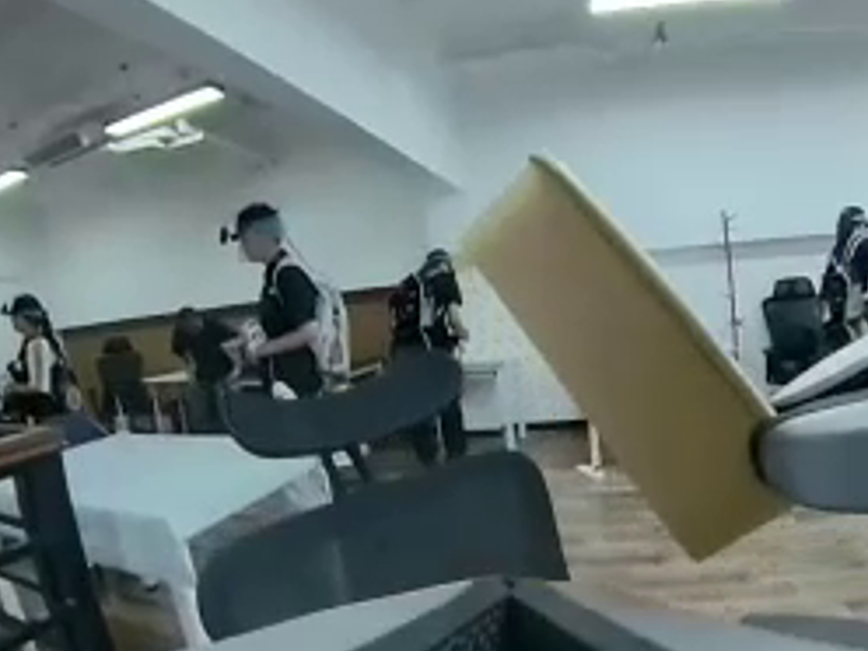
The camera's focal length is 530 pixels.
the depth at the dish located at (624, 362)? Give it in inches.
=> 6.5 in
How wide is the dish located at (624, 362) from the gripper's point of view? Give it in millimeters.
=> 46 mm
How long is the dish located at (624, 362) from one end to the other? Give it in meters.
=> 0.139 m
